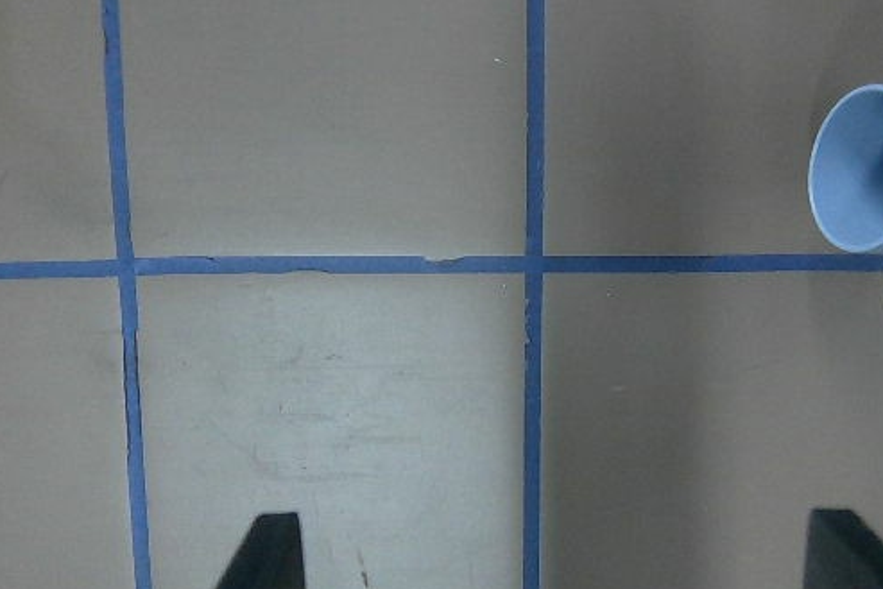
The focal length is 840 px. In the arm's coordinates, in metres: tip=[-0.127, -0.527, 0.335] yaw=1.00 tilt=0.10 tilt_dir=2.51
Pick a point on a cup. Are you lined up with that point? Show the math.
Cup: pixel (862, 158)
Going straight down, the gripper lands at: (522, 327)
Error right in the picture ≈ 0.171 m
Error up in the picture ≈ 0.091 m
Picture right, in the arm's axes = (cos(yaw), sin(yaw)) = (cos(1.00), sin(1.00)) = (0.540, 0.841)
Picture up, in the arm's axes = (-sin(yaw), cos(yaw)) = (-0.841, 0.540)
Move = error right × picture right + error up × picture up = 0.171 × (0.540, 0.841) + 0.091 × (-0.841, 0.540) = (0.016, 0.193) m
Goal = tip + move = (-0.127, -0.527) + (0.016, 0.193) = (-0.111, -0.334) m
Distance to move = √(0.016² + 0.193²) = 0.194 m
Lined up (within 0.02 m)? 0.194 ≥ 0.02, so no
